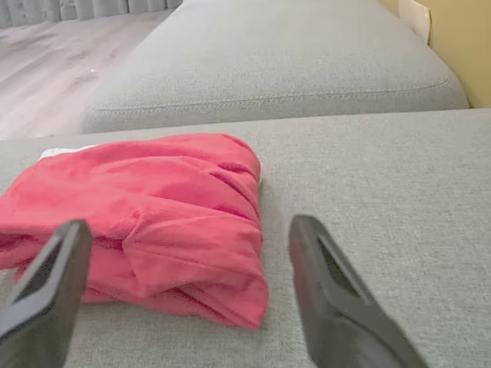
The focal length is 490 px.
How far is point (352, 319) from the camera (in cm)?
7.8
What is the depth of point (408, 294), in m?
0.241
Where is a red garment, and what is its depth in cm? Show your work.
Location: (179, 180)
Opposite edges: (5, 193), (261, 235)
Apparent size = sqrt((261 - 5)^2 + (235 - 193)^2) = 259 px
Real size ≈ 13.9 cm
Depth = focal length * real size / apparent size = 490 * 13.9 / 259 = 26.3 cm
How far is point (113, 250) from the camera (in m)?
0.227
